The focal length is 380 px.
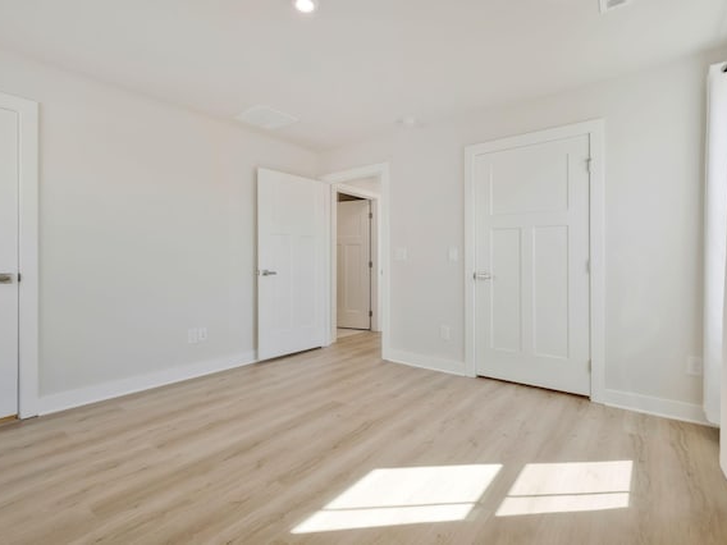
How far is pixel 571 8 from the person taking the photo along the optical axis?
78.2 inches

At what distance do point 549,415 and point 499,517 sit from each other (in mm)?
1222

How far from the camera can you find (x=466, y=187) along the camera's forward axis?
11.0 feet

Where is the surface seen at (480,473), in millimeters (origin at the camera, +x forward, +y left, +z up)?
(1801, -568, -974)

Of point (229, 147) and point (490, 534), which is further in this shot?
point (229, 147)

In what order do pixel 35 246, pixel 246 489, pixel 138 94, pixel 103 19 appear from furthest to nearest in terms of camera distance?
pixel 138 94 > pixel 35 246 > pixel 103 19 > pixel 246 489

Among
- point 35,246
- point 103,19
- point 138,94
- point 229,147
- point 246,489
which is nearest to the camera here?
point 246,489

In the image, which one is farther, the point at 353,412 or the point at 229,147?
the point at 229,147

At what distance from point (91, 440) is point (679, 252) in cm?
382

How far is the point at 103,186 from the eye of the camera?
2.88 m

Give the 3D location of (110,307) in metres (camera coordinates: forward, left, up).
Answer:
(2.92, 1.93, -0.27)

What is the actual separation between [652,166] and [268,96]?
2900 mm

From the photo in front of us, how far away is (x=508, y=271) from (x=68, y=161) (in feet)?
11.3

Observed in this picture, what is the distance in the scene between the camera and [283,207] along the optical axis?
4.09 metres

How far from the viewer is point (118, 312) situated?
296cm

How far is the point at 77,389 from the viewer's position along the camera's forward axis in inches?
108

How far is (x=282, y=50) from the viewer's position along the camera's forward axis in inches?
94.9

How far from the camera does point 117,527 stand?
4.80ft

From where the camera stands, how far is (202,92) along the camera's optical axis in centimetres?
302

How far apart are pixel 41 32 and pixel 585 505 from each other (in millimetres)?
3769

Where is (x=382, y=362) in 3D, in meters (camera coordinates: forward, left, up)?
(3.86, -0.20, -0.93)

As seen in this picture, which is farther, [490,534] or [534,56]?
[534,56]

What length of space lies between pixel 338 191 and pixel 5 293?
3.29 m
